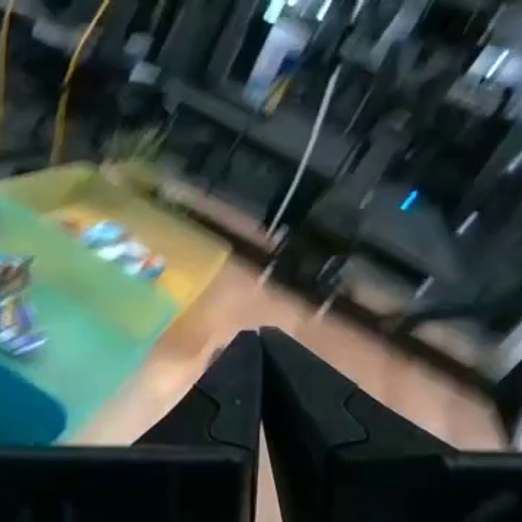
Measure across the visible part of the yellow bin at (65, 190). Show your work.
Physical size ≈ 26.8 cm
Edges: (38, 171), (210, 282)
Size in the image = √((210 - 38)² + (282 - 171)²) = 205 px
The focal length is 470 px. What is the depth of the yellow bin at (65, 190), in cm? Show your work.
Depth = focal length × physical size / size in the image = 470 × 26.8 / 205 = 61.4 cm
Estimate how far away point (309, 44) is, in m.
1.186
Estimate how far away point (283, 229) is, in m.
1.026
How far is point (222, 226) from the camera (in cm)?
84.2
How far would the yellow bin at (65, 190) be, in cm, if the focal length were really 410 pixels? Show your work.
Depth = focal length × physical size / size in the image = 410 × 26.8 / 205 = 53.6 cm
